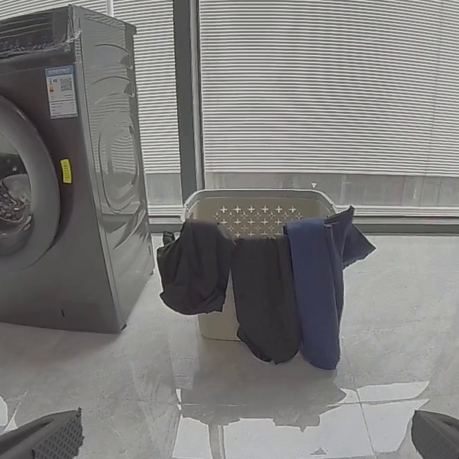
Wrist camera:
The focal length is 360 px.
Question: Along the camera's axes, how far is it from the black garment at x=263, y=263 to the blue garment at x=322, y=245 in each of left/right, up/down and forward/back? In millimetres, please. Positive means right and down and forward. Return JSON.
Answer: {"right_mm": 127, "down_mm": -42, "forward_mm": -37}

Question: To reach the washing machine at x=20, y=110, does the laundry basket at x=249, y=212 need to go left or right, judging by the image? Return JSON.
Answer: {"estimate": "left"}

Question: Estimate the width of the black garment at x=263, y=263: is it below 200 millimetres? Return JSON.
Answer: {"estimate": true}

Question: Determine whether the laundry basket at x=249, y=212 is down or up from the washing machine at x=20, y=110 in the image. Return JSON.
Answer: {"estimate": "down"}

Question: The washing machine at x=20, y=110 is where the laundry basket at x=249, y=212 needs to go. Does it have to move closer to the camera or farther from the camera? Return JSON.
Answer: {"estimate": "closer"}

